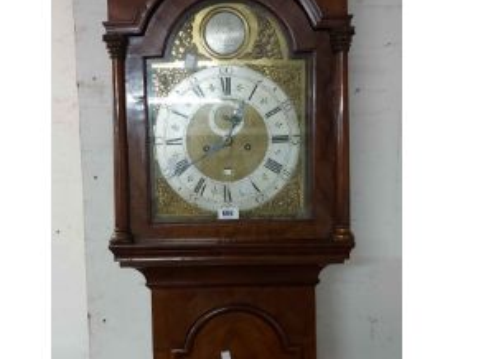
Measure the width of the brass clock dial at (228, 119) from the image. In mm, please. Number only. 302
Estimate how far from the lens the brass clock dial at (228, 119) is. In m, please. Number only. 1.32
